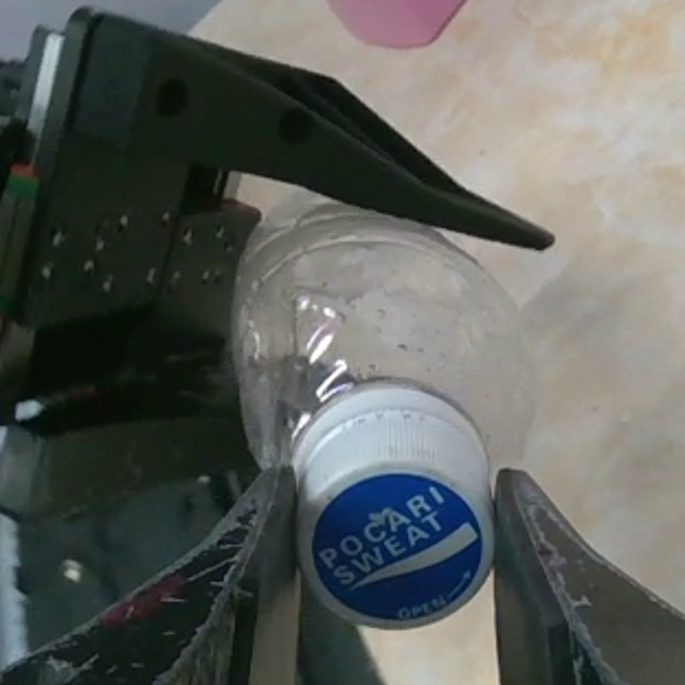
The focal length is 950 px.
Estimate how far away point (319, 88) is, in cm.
24.9
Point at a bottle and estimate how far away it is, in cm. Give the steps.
Position in the image: (380, 345)
Edge pixels: (244, 412), (532, 412)
Apparent span = 532 − 244 = 288 px
True span ≈ 5.7 cm
Depth = focal length × true span / apparent span = 950 × 5.7 / 288 = 18.8 cm
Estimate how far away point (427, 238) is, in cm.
20.3
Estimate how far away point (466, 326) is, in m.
0.186
